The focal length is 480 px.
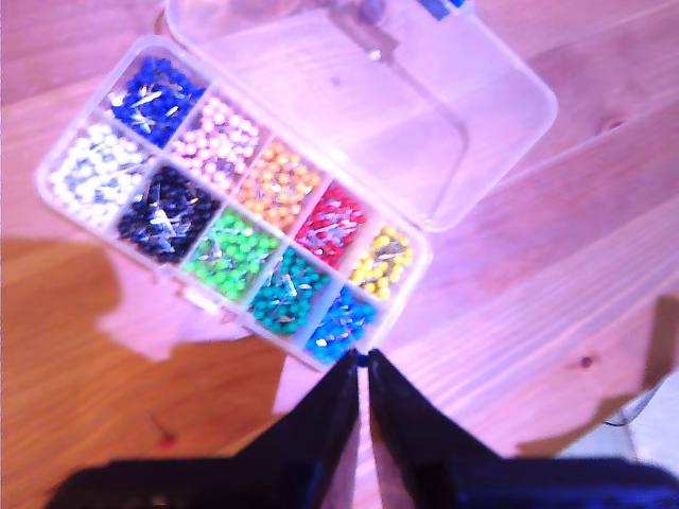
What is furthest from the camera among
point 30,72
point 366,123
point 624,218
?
point 624,218

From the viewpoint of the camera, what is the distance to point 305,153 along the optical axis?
181 millimetres

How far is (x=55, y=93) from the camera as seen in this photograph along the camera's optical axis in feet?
0.527

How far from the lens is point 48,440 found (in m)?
0.163

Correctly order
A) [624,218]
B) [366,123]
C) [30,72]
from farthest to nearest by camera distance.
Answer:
[624,218] > [366,123] > [30,72]

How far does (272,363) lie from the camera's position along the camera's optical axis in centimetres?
18.6

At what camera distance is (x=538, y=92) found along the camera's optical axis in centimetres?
22.1

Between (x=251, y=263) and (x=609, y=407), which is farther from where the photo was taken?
(x=609, y=407)

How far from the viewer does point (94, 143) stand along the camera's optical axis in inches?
6.23

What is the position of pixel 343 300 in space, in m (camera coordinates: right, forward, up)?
(-0.001, 0.185, -0.016)

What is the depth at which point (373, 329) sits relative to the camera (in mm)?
189

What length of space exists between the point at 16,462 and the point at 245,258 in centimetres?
10.2

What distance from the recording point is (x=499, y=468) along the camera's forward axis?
5.6 cm

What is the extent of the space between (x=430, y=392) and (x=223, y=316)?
0.094m

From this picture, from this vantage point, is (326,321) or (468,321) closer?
(326,321)

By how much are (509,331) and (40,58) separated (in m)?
0.211

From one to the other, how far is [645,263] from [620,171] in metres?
0.049

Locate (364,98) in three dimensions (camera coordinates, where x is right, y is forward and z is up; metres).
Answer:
(0.007, 0.195, 0.066)

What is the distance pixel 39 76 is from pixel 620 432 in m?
0.293

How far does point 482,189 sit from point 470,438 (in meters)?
0.147

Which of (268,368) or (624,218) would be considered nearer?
(268,368)

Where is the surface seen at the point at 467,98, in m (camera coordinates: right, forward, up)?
(0.052, 0.209, 0.071)

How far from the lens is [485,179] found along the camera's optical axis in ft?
0.702
